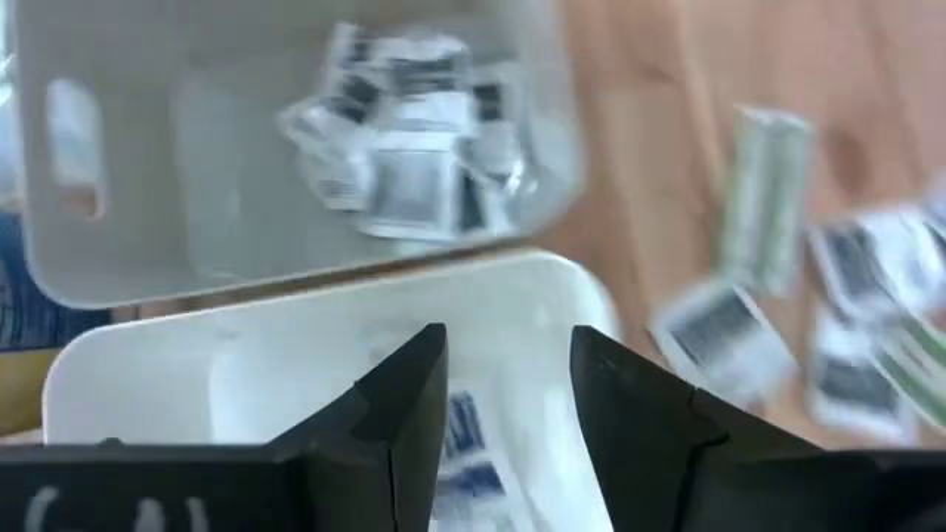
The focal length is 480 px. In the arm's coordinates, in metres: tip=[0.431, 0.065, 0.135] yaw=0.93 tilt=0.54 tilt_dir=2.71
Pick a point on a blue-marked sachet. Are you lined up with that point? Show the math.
Blue-marked sachet: at (472, 442)
Going straight down, the gripper lands at: (530, 354)
Error right in the image: about -0.026 m
Error up in the image: about -0.039 m
Image right, in the arm's axes = (cos(yaw), sin(yaw)) = (cos(0.93), sin(0.93)) = (0.598, 0.802)
Image up, in the arm's axes = (-sin(yaw), cos(yaw)) = (-0.802, 0.598)
Move = error right * image right + error up * image up = -0.026 * (0.598, 0.802) + (-0.039) * (-0.802, 0.598) = (0.016, -0.044) m
Target = tip + move = (0.431, 0.065) + (0.016, -0.044) = (0.447, 0.021) m
Length of the move = sqrt(0.016^2 + (-0.044)^2) = 0.047 m
Lined up (within 0.02 m)? 0.047 >= 0.02, so no
